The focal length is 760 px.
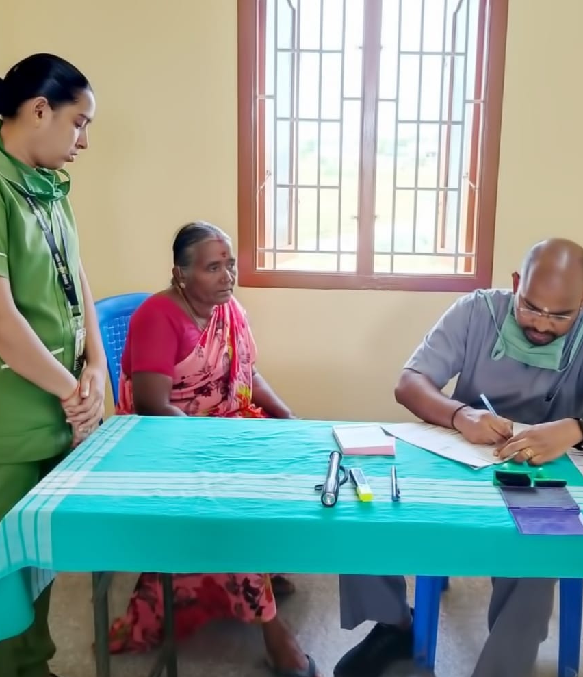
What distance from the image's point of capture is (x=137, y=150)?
2743 millimetres

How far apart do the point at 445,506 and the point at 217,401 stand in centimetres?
100

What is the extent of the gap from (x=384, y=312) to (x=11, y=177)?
1635 mm

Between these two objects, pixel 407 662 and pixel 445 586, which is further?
pixel 445 586

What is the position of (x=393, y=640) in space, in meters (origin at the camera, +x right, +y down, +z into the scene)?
(0.27, 0.79, 1.98)

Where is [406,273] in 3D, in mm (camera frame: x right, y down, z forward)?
(434, -245, 2862)

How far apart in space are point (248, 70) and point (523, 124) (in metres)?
0.99

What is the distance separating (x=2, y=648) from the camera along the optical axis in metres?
1.56

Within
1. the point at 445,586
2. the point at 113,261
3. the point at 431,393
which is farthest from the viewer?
the point at 113,261

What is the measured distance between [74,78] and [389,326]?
1608mm

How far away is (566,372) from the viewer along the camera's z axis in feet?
6.07

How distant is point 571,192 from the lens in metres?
2.73

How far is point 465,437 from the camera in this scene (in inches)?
65.1

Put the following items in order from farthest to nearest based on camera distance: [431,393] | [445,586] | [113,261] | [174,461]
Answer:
[113,261] > [445,586] > [431,393] > [174,461]

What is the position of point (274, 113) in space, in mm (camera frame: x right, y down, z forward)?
(-62, -835, 2833)

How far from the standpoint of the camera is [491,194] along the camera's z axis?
2.74m

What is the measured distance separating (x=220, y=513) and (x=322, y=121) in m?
1.92

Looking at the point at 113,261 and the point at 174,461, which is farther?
the point at 113,261

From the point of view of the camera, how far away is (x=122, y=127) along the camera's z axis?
273 cm

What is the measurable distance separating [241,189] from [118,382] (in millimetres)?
842

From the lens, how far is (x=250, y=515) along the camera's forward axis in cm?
126

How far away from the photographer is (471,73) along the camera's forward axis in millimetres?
2798

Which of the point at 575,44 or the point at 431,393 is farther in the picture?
the point at 575,44
